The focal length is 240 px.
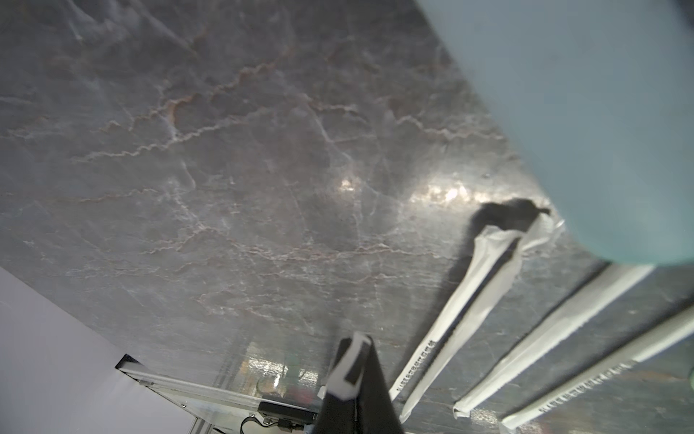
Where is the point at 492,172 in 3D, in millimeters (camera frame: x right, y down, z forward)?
(44, -12, 75)

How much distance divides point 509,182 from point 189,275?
0.557 feet

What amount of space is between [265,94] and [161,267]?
13.4 centimetres

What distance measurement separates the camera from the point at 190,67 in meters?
0.071

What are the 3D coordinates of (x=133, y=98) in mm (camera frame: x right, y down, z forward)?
(-72, -36, 81)

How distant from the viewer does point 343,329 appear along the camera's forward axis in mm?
158

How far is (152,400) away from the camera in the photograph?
1.398ft

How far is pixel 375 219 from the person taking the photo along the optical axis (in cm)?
9.5

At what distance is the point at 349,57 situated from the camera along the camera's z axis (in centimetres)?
6.2

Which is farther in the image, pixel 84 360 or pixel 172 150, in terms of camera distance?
pixel 84 360

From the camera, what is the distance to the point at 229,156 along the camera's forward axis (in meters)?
0.088

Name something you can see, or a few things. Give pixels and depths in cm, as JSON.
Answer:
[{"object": "table", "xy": [443, 194], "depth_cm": 8.2}]

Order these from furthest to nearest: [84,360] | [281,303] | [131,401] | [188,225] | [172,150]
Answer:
1. [131,401]
2. [84,360]
3. [281,303]
4. [188,225]
5. [172,150]

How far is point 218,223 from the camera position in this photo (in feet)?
0.369

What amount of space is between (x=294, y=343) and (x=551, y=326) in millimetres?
161

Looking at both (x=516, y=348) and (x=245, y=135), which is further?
(x=516, y=348)

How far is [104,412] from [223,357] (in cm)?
28.6

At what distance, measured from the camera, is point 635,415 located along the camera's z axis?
16.8 cm
